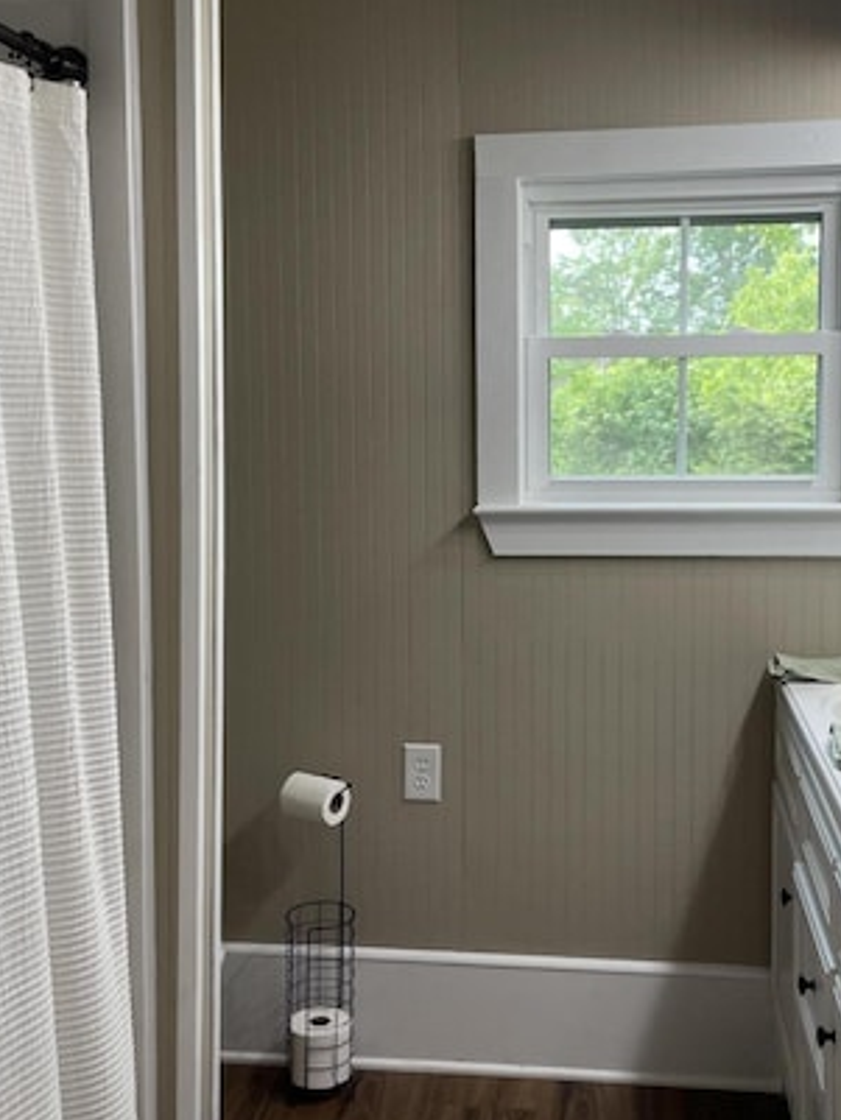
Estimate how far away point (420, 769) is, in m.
2.268
